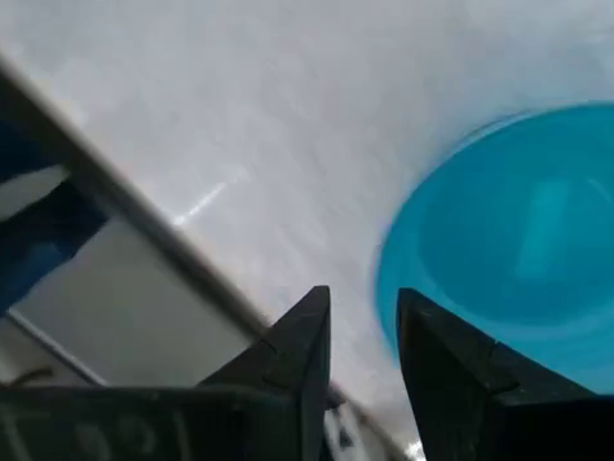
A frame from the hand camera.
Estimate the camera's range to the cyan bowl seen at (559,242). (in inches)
Approximately 6.4 in
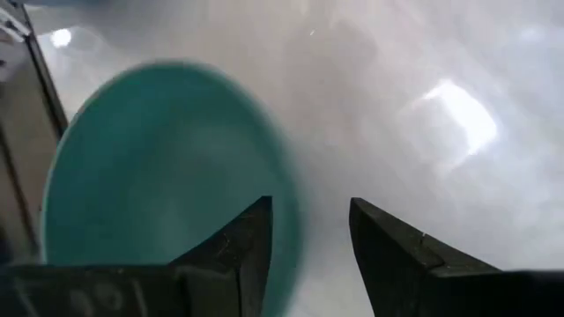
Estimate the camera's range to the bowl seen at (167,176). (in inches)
Approximately 8.1 in
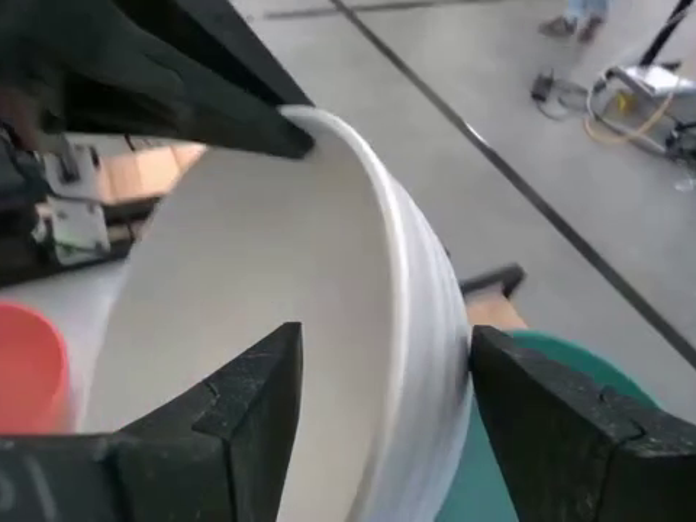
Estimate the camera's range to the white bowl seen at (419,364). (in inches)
Approximately 3.3 in
